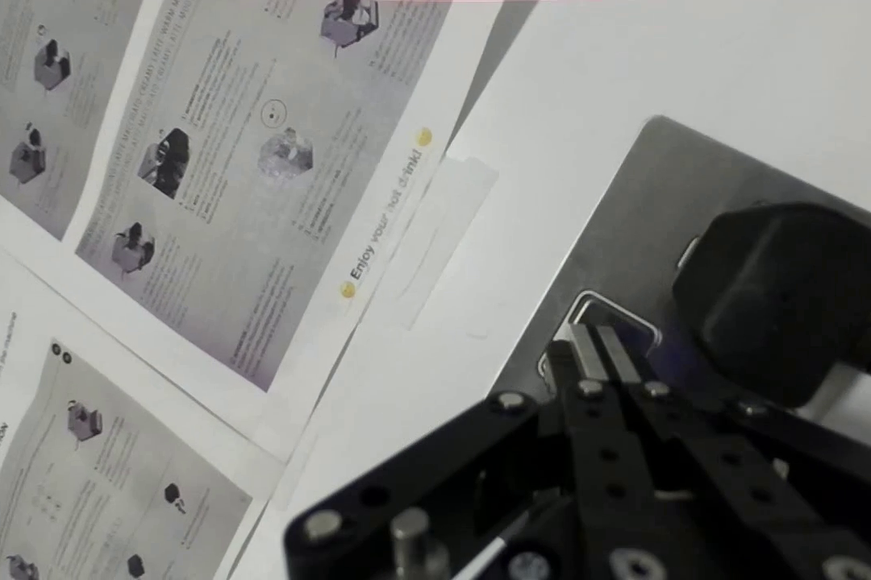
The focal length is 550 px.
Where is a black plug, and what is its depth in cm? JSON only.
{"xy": [787, 298], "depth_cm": 13.8}
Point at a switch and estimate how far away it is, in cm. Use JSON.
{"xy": [631, 324], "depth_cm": 17.6}
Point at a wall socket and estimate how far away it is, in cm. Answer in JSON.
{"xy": [683, 174], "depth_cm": 16.9}
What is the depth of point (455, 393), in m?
0.20
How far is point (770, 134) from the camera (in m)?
0.16
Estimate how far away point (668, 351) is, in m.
0.17
